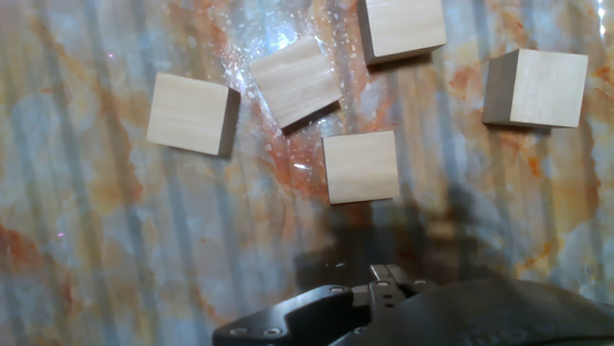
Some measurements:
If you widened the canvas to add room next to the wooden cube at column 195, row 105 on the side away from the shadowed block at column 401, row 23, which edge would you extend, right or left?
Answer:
left
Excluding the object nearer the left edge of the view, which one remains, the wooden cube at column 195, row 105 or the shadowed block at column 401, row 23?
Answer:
the shadowed block
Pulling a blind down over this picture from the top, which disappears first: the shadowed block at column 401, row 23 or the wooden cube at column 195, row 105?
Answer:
the shadowed block
